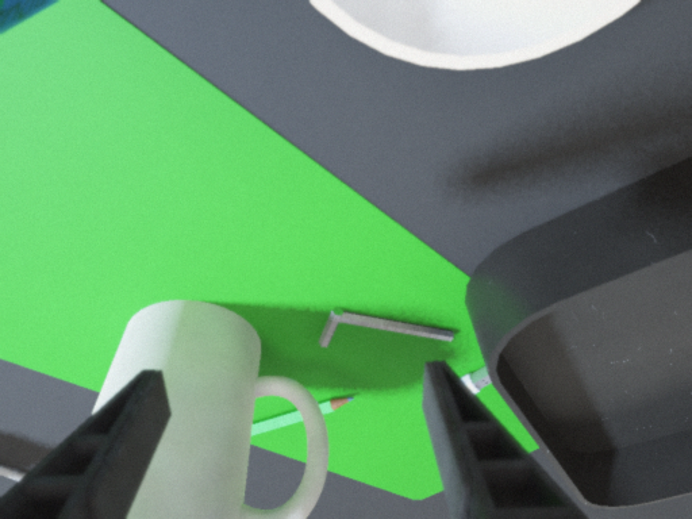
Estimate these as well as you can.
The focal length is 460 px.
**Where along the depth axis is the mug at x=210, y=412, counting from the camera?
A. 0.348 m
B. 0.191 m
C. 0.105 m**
B.

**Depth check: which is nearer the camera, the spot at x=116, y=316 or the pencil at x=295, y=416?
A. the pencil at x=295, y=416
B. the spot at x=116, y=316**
B.

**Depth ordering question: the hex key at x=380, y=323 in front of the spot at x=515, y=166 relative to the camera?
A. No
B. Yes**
A.

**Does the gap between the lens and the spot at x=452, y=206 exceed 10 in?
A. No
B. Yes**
A.

